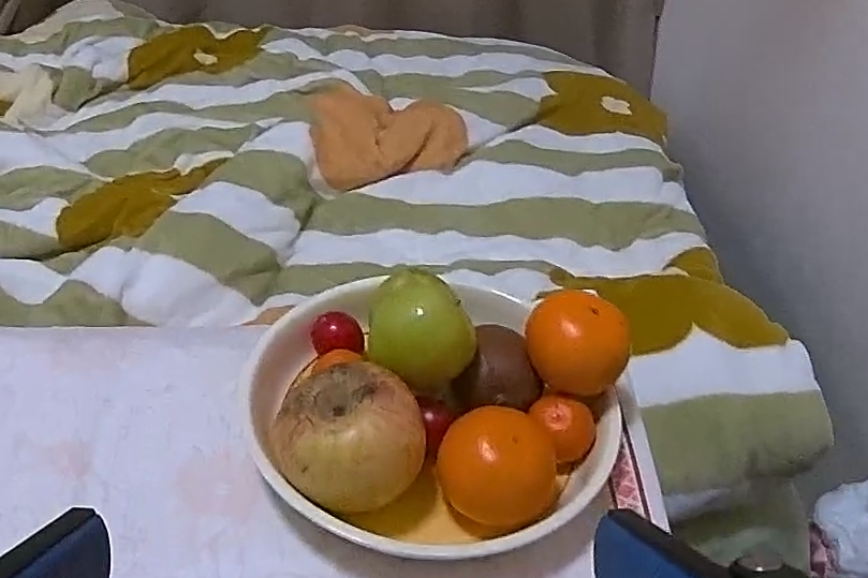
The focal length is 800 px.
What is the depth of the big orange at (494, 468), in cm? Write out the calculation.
Actual size ≈ 5.7 cm
Endpoints: (437, 473), (556, 463)
Size in the image = √((556 - 437)² + (473 - 463)²) = 119 px
Distance from the camera = focal length × actual size / size in the image = 800 × 5.7 / 119 = 38.3 cm
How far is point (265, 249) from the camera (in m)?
0.850
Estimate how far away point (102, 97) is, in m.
1.178
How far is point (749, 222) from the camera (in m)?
1.051
